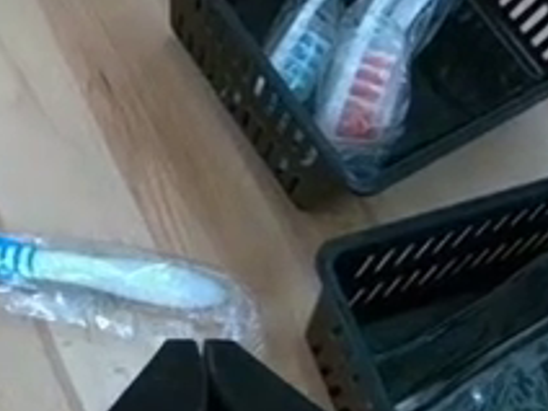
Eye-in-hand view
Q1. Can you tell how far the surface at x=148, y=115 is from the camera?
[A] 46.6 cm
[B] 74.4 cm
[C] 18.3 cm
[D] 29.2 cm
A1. [D]

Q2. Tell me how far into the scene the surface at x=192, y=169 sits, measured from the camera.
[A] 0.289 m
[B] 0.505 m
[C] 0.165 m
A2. [A]

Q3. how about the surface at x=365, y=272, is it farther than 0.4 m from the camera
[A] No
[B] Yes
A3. [A]

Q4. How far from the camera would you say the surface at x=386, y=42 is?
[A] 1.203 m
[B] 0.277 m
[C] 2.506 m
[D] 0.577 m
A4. [B]

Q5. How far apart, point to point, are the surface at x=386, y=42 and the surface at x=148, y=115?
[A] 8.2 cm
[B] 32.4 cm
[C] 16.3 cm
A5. [A]

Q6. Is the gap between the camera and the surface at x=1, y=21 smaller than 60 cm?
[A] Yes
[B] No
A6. [A]

